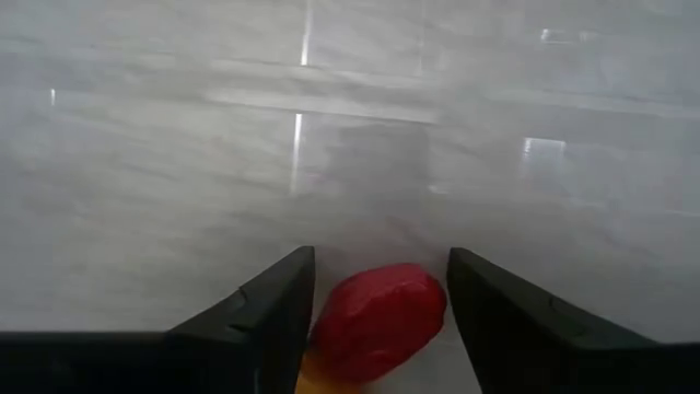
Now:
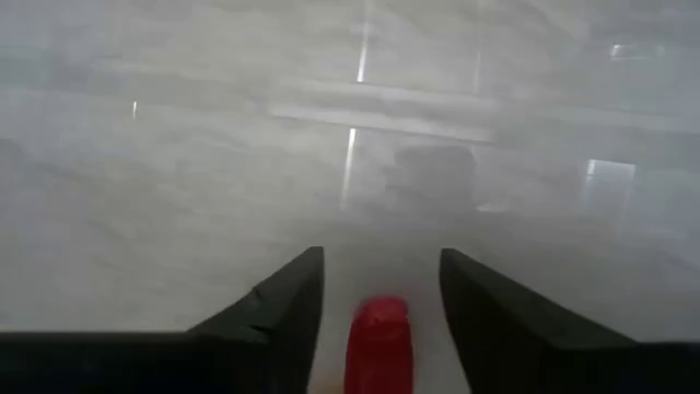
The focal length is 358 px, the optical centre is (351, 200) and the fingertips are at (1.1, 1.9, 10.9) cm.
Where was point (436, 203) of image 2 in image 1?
[385, 189]
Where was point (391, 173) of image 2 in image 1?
[340, 157]
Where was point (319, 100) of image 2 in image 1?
[259, 83]
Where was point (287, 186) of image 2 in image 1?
[229, 174]
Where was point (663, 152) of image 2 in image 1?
[594, 127]
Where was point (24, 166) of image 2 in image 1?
out of view
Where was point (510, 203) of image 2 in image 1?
[455, 184]
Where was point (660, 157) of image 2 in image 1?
[591, 132]
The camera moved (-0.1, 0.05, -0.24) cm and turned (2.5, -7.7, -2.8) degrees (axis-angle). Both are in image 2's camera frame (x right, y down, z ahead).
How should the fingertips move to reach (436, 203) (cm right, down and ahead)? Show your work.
In image 1: (385, 189)
Lens distortion: small
With the camera's turn undone = (385, 189) rotated by (-2.5, 7.7, 2.8) degrees = (435, 207)
Shift in y = 207 - 203 = 4 px, too small to triangulate
Depth by eye ≈ 12.5 cm
Right of the camera = (x - centre x) * depth / focal length = (436 - 351) * 12.5 / 358 = 3.0 cm
Down from the camera = (y - centre y) * depth / focal length = (203 - 200) * 12.5 / 358 = 0.1 cm
Offset = (right, down, depth) - fingertips = (3.0, 0.1, 12.5) - (1.1, 1.9, 10.9) = (1.9, -1.8, 1.6) cm
Is that point where the fingertips would close? no
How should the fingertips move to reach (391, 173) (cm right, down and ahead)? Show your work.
In image 1: (340, 157)
Lens distortion: small
With the camera's turn undone = (340, 157) rotated by (-2.5, 7.7, 2.8) degrees = (390, 173)
Shift in x = 390 - 391 = -1 px, too small to triangulate
Depth by eye ≈ 12.8 cm
Right of the camera = (x - centre x) * depth / focal length = (391 - 351) * 12.8 / 358 = 1.4 cm
Down from the camera = (y - centre y) * depth / focal length = (173 - 200) * 12.8 / 358 = -1.0 cm
Offset = (right, down, depth) - fingertips = (1.4, -1.0, 12.8) - (1.1, 1.9, 10.9) = (0.3, -2.9, 1.9) cm
Is that point where the fingertips would close? no
